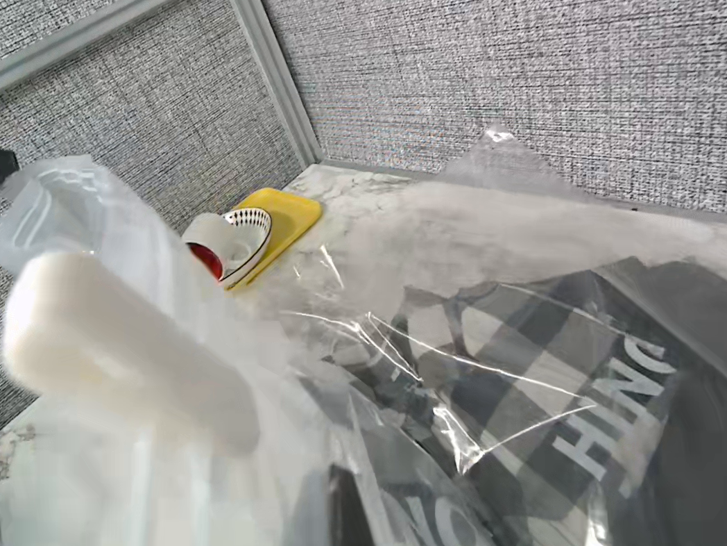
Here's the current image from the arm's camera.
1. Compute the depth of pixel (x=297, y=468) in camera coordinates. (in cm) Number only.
16.1
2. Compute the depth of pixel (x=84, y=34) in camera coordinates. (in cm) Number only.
69.0
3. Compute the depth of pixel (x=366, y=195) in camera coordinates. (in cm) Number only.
83.2
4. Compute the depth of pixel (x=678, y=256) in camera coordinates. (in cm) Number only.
50.4
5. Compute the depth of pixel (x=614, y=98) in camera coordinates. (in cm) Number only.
55.4
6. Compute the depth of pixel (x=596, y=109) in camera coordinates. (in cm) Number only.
57.5
